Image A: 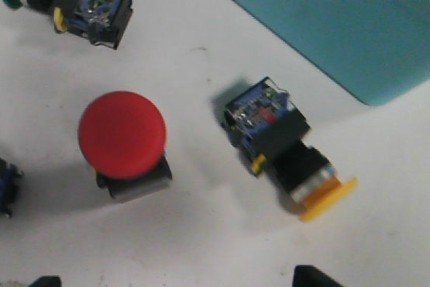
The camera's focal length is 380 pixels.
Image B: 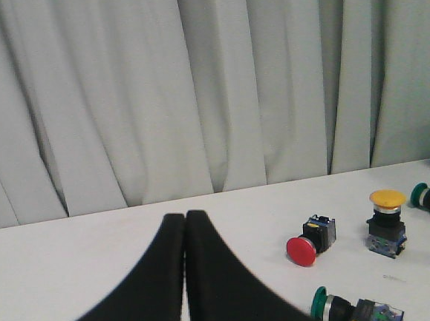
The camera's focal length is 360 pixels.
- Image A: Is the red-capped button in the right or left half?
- Left.
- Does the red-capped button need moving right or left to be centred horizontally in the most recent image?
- Left.
